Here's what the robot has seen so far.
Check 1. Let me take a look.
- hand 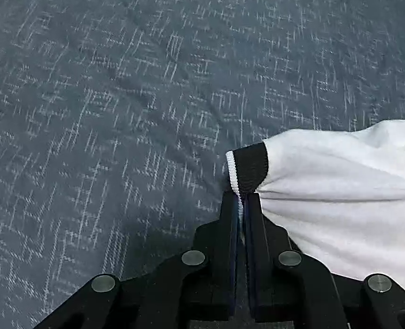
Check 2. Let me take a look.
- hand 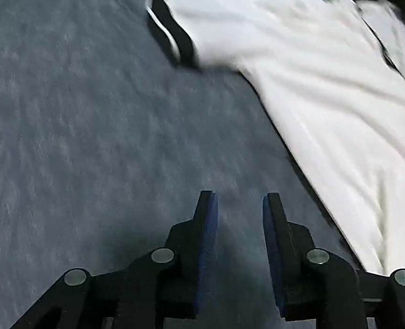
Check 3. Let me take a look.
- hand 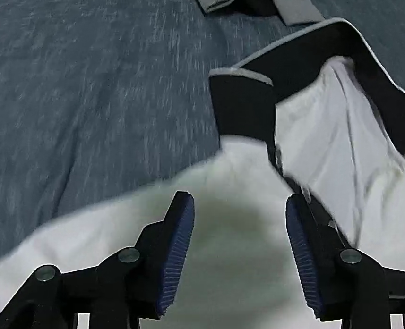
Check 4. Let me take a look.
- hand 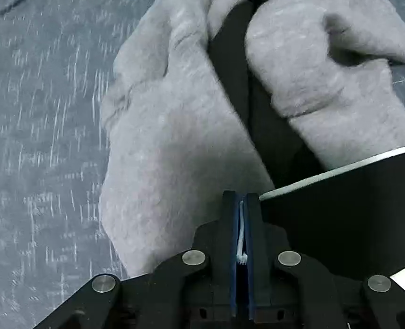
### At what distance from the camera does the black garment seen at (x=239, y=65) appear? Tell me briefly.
Roughly 11.7 centimeters.

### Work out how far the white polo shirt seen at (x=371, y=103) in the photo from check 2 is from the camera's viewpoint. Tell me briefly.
29.3 centimeters, roughly.

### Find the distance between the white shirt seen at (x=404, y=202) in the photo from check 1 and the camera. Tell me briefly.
I'd estimate 14.9 centimeters.

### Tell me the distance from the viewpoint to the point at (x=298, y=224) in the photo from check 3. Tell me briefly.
Maybe 10.0 centimeters.

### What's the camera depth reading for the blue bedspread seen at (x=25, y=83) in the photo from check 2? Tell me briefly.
21.0 centimeters or so.

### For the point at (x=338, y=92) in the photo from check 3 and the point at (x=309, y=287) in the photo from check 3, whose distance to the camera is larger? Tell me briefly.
Farther: the point at (x=338, y=92) in the photo from check 3

